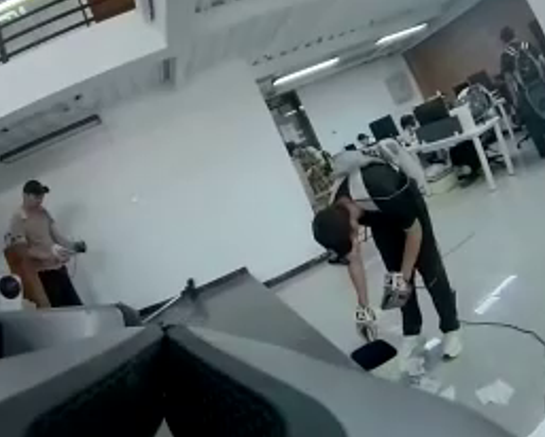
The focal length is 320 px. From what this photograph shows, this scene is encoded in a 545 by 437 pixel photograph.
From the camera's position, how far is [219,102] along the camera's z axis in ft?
12.320

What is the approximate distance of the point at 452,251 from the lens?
3003mm

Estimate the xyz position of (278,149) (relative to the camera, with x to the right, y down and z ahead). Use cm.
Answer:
(9.9, -85.7, 403.8)

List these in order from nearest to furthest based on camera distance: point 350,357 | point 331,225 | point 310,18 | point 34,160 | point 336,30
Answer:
point 331,225 → point 350,357 → point 34,160 → point 310,18 → point 336,30

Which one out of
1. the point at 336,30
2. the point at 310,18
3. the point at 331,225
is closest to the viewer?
the point at 331,225

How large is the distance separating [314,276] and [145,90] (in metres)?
2.985

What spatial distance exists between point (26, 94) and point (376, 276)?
3.582 metres

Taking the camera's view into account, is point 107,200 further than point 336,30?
No

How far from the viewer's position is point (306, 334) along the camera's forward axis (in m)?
2.139

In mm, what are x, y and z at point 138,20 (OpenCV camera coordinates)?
(-1035, -1669, 2197)

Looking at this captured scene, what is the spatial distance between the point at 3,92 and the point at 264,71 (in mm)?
3588

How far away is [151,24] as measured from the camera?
223.6cm

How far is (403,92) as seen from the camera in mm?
5914

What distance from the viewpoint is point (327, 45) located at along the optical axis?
481.3cm

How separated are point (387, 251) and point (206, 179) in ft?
8.027

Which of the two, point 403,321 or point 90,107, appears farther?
point 90,107

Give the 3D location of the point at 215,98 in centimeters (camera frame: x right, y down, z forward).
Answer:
(-65.6, -147.5, 373.5)

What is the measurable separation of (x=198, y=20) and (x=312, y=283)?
2.918 m

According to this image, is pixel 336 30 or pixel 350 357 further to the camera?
pixel 336 30

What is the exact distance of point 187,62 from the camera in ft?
10.621

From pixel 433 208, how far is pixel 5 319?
4649 millimetres

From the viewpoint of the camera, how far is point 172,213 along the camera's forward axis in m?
3.562

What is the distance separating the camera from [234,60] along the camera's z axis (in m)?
3.837
